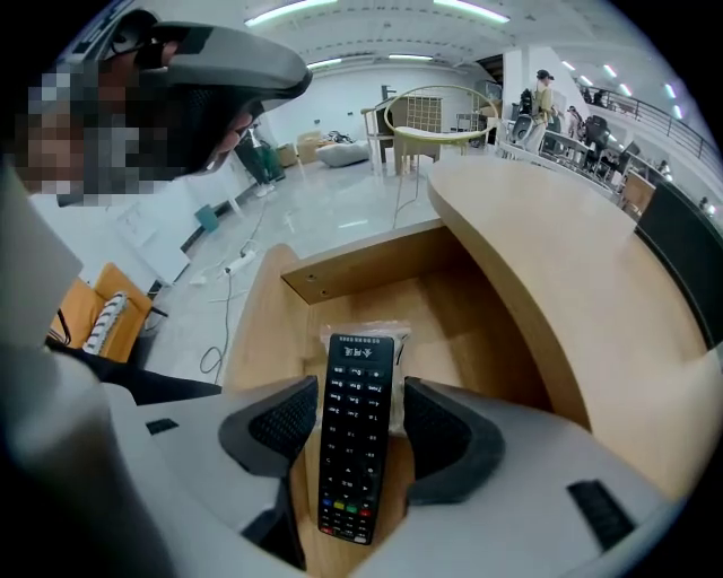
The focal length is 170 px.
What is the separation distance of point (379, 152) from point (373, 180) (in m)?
0.76

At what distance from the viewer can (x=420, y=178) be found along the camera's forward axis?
4.658 feet

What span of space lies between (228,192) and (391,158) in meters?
2.20

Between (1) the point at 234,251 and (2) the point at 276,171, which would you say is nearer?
(1) the point at 234,251

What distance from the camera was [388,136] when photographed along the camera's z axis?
127.9 cm

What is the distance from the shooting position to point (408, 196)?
1157mm

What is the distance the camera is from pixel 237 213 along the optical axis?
168.3 centimetres

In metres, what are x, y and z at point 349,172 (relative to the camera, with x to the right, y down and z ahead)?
(-0.129, -1.519, 1.883)

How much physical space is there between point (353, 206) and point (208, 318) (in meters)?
1.16

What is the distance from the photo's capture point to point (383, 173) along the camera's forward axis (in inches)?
65.40

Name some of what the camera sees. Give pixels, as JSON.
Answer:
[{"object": "wooden drawer", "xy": [452, 327]}, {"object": "clear packet", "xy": [368, 327]}, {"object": "round wooden table", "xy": [565, 260]}, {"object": "black remote", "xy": [353, 485]}]

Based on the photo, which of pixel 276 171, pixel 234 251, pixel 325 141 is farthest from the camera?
pixel 276 171

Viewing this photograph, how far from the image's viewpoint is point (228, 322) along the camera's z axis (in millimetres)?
659

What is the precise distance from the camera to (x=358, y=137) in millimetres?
4311

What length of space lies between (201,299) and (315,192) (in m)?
1.38

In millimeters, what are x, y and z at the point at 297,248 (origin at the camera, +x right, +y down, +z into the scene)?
(-358, -249, 929)

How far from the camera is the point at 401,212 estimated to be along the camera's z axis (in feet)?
3.32

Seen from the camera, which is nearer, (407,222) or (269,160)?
(407,222)
